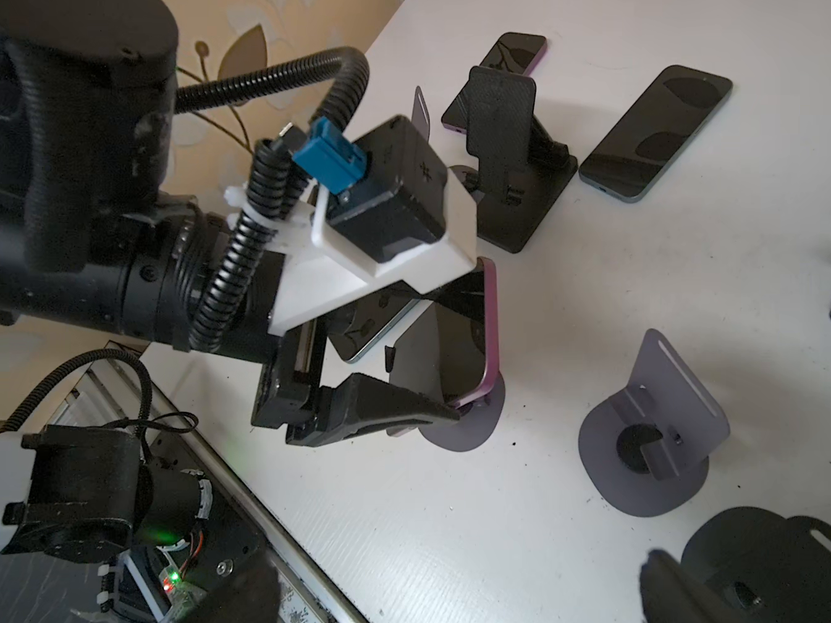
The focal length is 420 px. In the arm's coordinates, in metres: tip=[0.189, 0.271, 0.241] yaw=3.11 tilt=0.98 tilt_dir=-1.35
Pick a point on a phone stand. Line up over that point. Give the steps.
Phone stand: pixel (767, 561)
Spot straight below the gripper: (573, 571)
Offset right in the image: about 0.097 m
Offset up in the image: about 0.005 m
Image right, in the arm's axes = (cos(yaw), sin(yaw)) = (cos(3.11), sin(3.11)) = (-1.000, 0.032)
Image up, in the arm's axes = (-sin(yaw), cos(yaw)) = (-0.032, -1.000)
Move = offset right * image right + offset up * image up = 0.097 * (-1.000, 0.032) + 0.005 * (-0.032, -1.000) = (-0.097, -0.002) m
Target = tip + move = (0.189, 0.271) + (-0.097, -0.002) = (0.092, 0.269) m
Length of the move = sqrt((-0.097)^2 + (-0.002)^2) = 0.097 m
Lined up to begin with (within 0.02 m)? 0.097 >= 0.02, so no
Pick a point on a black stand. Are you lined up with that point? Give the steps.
Black stand: pixel (520, 157)
Spot straight below the gripper: (573, 571)
Offset right in the image: about 0.000 m
Offset up in the image: about 0.293 m
Image right, in the arm's axes = (cos(yaw), sin(yaw)) = (cos(3.11), sin(3.11)) = (-1.000, 0.032)
Image up, in the arm's axes = (-sin(yaw), cos(yaw)) = (-0.032, -1.000)
Move = offset right * image right + offset up * image up = 0.000 * (-1.000, 0.032) + 0.293 * (-0.032, -1.000) = (-0.009, -0.293) m
Target = tip + move = (0.189, 0.271) + (-0.009, -0.293) = (0.180, -0.022) m
Length of the move = sqrt((-0.009)^2 + (-0.293)^2) = 0.293 m
Lined up (within 0.02 m)? 0.293 >= 0.02, so no
